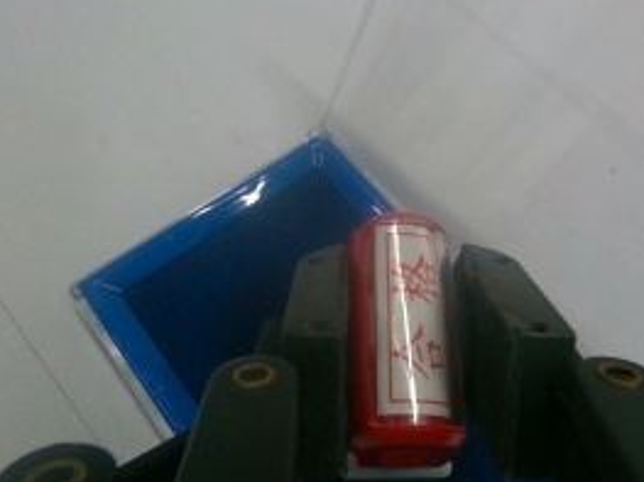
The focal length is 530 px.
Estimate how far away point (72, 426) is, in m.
0.140
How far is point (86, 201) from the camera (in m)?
0.168
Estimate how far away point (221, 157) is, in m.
0.179
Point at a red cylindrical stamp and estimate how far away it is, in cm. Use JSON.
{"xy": [410, 424], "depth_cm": 7.9}
